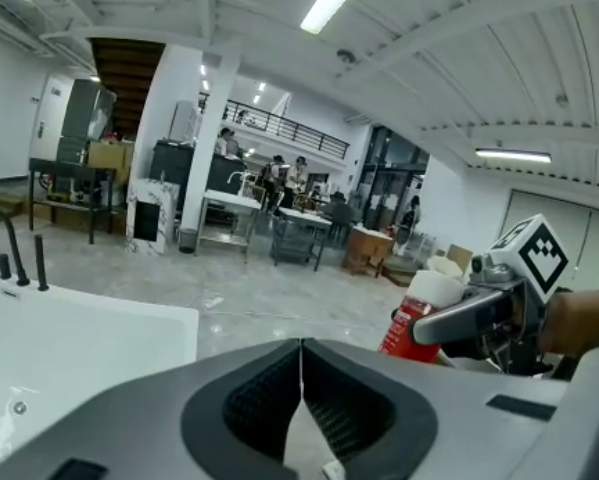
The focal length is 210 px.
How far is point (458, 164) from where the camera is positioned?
3964mm

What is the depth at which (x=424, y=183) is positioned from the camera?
16.540 feet

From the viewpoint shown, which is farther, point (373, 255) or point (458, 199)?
point (458, 199)

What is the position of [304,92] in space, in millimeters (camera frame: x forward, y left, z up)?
(4167, -117, 3354)

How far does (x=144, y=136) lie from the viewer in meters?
2.235

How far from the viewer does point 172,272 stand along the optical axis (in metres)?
1.914

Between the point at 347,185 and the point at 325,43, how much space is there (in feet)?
11.828

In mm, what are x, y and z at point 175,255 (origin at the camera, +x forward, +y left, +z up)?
(2256, 1458, -192)

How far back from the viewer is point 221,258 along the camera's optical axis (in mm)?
2584

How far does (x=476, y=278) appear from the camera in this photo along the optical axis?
0.686ft

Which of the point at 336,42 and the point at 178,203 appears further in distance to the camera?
the point at 178,203

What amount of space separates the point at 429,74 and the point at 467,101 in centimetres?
69.3

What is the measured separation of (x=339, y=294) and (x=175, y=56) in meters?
4.050

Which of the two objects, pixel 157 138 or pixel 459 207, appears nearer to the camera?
pixel 157 138

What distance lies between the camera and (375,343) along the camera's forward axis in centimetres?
170.9

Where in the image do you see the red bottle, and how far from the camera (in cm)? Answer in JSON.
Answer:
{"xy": [401, 332], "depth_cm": 18.7}

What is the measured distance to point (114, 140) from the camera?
6.958ft

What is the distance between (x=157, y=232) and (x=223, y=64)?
2.231 metres
